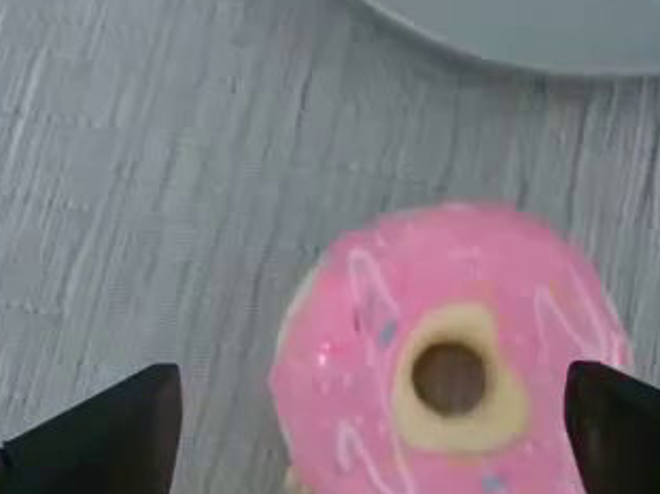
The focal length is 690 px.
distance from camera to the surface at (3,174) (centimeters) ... 19.0
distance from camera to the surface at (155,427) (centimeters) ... 9.1
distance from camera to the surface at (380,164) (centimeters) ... 18.5
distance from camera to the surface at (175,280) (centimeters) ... 18.1
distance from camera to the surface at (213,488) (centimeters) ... 17.0
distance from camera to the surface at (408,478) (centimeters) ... 14.1
